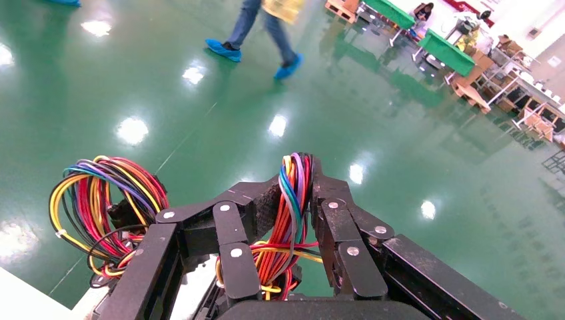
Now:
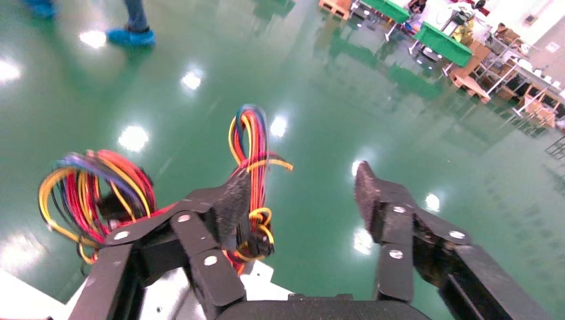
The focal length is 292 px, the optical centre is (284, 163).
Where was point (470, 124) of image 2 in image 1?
[469, 133]
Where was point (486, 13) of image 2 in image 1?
[491, 24]
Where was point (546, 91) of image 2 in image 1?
[545, 104]
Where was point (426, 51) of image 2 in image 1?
[429, 59]
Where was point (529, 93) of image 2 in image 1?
[529, 105]
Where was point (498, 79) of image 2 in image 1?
[499, 90]
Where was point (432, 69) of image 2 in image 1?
[434, 77]
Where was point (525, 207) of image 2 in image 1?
[519, 219]
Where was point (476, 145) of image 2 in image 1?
[474, 154]
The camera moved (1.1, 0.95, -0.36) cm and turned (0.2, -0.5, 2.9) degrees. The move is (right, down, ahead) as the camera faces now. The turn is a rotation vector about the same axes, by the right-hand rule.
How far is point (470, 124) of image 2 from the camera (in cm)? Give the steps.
In image 1: (469, 133)
Lens distortion: small
Without the rotation = (469, 133) rotated by (-0.2, 0.5, -2.9) degrees = (471, 124)
Shift in x = 471 − 470 = 1 px, too small to triangulate
Depth by eye ≈ 366.1 cm
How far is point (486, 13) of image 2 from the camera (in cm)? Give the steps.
In image 1: (491, 24)
Lens distortion: small
Without the rotation = (491, 24) rotated by (-0.2, 0.5, -2.9) degrees = (487, 14)
Shift in x = 487 − 486 = 1 px, too small to triangulate
Depth by eye ≈ 545.6 cm
